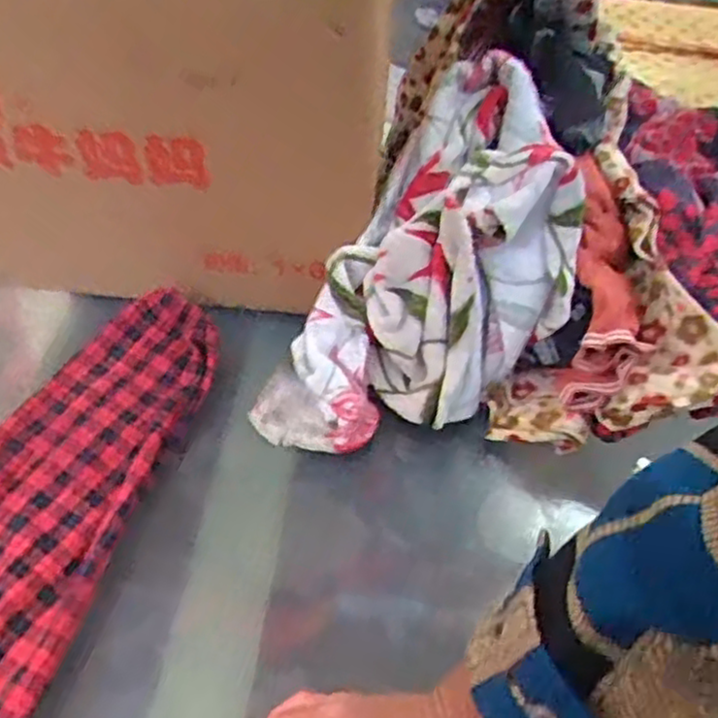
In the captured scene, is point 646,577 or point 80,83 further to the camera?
point 80,83

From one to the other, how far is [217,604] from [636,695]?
0.27 m

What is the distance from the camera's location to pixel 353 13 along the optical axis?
507 millimetres

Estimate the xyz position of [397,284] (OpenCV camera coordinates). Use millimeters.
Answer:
(31, -60, 608)

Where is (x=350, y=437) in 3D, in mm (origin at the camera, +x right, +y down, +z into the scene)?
(-7, 62, 597)

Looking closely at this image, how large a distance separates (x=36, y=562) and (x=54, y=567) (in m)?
0.01

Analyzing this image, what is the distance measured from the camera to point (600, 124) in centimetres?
71.5

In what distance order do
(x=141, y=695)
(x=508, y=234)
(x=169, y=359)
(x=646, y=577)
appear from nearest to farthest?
(x=646, y=577) → (x=141, y=695) → (x=508, y=234) → (x=169, y=359)

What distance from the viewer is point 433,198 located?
62.4cm

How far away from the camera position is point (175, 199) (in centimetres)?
61.4

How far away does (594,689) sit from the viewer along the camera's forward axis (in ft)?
1.27

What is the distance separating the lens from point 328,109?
0.60m

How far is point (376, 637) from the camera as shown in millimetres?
509

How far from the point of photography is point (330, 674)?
1.635 feet

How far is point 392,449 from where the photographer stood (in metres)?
0.61

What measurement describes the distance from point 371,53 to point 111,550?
15.25 inches

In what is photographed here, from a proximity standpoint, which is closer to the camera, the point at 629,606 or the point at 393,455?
the point at 629,606

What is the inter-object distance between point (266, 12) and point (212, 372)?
0.27 m

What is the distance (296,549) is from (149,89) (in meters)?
0.37

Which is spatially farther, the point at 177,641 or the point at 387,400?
the point at 387,400

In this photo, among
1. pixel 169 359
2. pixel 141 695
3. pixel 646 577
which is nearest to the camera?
pixel 646 577

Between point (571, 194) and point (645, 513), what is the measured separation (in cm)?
29.2

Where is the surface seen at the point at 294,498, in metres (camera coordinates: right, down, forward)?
(-0.049, 0.106, 0.575)
